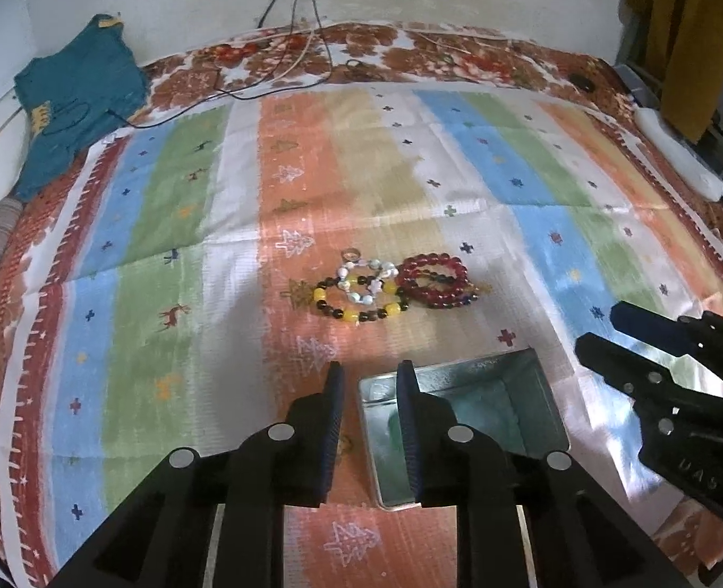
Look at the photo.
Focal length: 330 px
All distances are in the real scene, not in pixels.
From the spot at column 371, row 490 to the spot at column 169, row 251 it is 32.8cm.
The estimated depth of the spot at column 159, row 189 from the camera is 40.3cm.
The spot at column 159, row 189 and the spot at column 301, row 224 sit about 24.8cm from each other.
Measured point to point, the spot at column 444, row 540 and the spot at column 519, row 92 are 91.0cm apart.
Of the spot at column 519, row 92 and the spot at column 444, row 540, the one nearer the lens is the spot at column 444, row 540.
The distance between the camera and the spot at column 301, row 224 comes out to 36.7cm.
The camera is separated from the spot at column 121, row 190 by 40.5cm.
